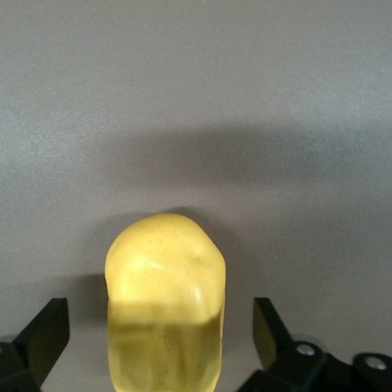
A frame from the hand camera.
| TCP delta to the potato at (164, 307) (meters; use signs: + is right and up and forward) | [0.00, 0.02, -0.03] |
